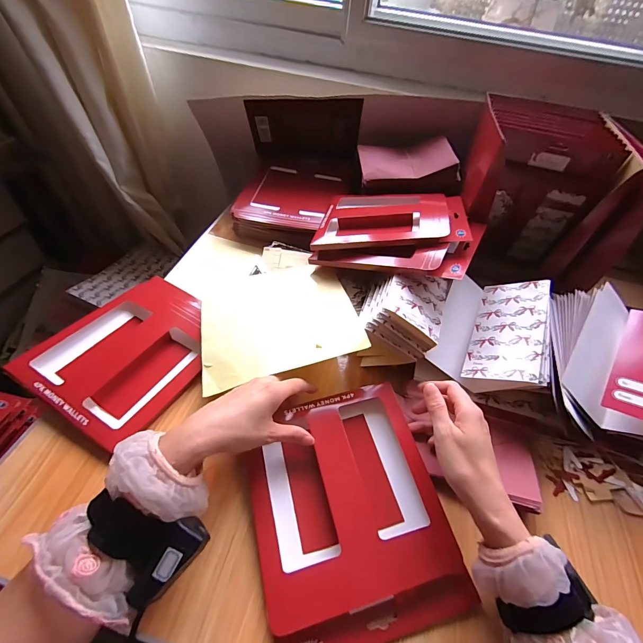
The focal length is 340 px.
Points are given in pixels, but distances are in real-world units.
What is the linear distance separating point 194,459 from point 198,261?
38.2 cm

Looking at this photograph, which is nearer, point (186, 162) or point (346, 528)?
point (346, 528)

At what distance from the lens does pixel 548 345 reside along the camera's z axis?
0.439 metres

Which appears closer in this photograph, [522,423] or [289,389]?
[289,389]

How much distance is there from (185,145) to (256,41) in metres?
0.293

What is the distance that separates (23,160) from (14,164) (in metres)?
0.024

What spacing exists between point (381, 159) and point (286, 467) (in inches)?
22.87

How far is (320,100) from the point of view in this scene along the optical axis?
0.679 m

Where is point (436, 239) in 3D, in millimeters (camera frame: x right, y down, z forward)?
(165, -118, 490)

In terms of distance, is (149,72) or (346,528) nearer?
(346,528)

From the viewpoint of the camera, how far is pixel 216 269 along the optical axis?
0.583 m

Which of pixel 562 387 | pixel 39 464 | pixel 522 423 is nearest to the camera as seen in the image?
pixel 39 464

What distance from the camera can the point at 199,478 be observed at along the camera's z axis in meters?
0.328

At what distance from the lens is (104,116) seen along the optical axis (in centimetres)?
73.8

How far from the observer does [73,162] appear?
38.01 inches

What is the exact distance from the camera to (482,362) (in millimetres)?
446

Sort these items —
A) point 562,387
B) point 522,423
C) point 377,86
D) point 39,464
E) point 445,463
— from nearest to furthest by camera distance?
point 445,463
point 39,464
point 562,387
point 522,423
point 377,86

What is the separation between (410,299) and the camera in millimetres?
458

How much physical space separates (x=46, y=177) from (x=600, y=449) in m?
1.360

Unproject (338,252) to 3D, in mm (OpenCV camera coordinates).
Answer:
(27, -114, 561)

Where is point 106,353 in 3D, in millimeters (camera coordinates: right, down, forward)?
(-295, 44, 469)

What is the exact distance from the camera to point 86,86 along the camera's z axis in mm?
693

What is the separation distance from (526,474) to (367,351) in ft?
0.802
